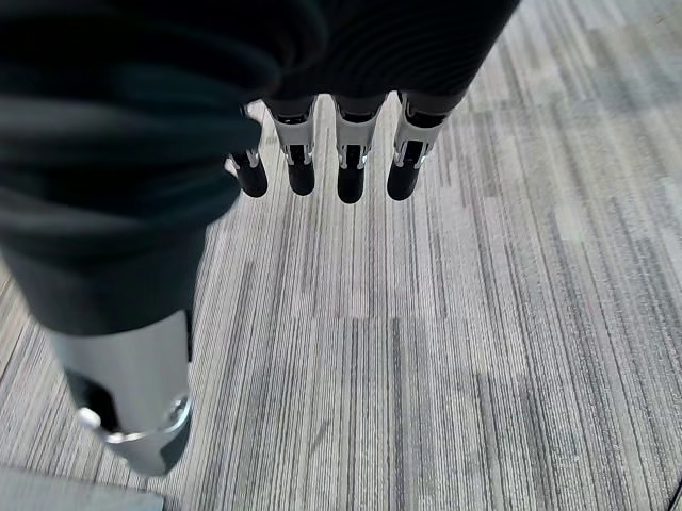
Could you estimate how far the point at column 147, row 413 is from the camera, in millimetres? Maybe 73 millimeters.
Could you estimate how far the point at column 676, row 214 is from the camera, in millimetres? Maybe 523 millimeters.
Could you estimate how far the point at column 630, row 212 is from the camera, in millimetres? Maybe 539 millimeters.
